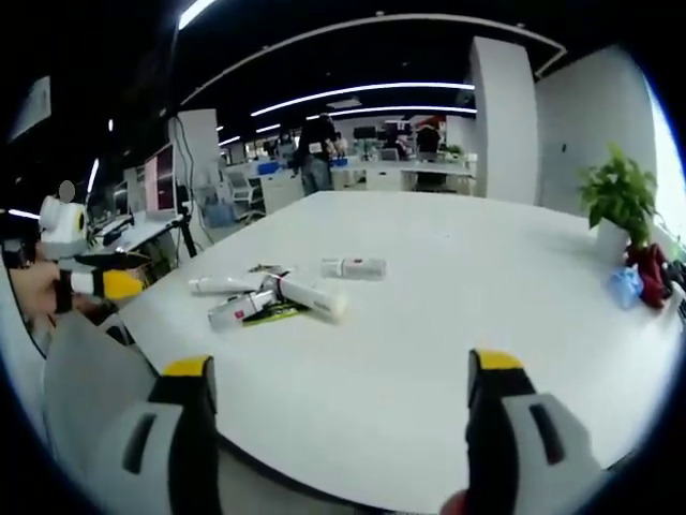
Query: Of the spot at pixel <323, 208> and the spot at pixel <367, 332>, which sits deeper in the scene?
Result: spot at pixel <323, 208>
Query: Can you tell if the spot at pixel <255, 270> is closer to the camera than the spot at pixel <471, 176>? Reply YES or NO.
Result: YES.
Query: Depth of the spot at pixel <278, 278> from the viewer in cm?
Result: 38.5
Query: Along the viewing direction, how far away is the spot at pixel <390, 103> in cm?
Result: 493.5
Query: Tell me the distance from the viewpoint to the spot at pixel <223, 138>. Use cm.
Result: 463.5
